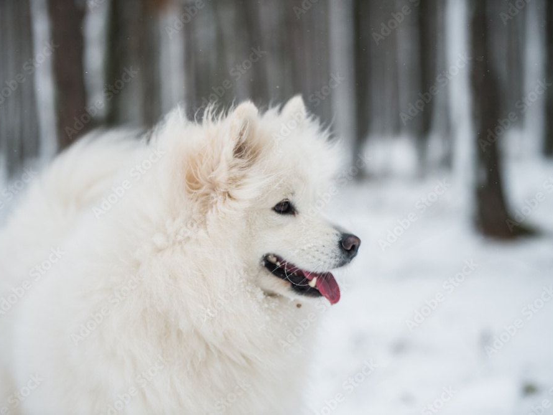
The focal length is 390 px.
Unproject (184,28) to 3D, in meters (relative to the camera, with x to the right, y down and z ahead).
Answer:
(-3.35, -6.49, 14.21)

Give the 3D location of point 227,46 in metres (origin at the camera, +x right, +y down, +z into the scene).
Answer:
(-2.11, -6.86, 16.82)

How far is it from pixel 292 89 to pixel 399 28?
9.19 metres

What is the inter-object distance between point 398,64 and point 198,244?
76.6 feet

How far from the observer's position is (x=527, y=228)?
7407mm

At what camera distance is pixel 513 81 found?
2013 centimetres

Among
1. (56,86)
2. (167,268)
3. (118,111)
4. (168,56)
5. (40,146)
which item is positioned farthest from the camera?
(168,56)

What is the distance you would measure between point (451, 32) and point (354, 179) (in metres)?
6.94

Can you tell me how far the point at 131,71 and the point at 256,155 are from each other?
27.1ft

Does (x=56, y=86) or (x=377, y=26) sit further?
(x=377, y=26)

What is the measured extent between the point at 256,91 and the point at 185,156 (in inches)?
560

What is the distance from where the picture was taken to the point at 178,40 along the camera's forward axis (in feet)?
49.2

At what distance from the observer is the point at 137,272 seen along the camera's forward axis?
2055 millimetres

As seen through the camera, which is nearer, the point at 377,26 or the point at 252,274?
the point at 252,274

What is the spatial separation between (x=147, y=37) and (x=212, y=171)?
9584 millimetres

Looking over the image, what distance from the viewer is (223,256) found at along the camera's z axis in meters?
2.16

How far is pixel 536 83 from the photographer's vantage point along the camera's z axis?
12.8 meters

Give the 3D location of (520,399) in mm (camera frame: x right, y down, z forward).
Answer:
(1997, 1568, 3289)

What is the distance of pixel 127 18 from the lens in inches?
357

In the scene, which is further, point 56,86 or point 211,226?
point 56,86

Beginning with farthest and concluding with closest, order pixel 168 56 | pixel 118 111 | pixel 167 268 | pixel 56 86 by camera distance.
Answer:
pixel 168 56 → pixel 118 111 → pixel 56 86 → pixel 167 268

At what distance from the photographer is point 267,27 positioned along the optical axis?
602 inches

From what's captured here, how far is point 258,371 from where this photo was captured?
2281 millimetres
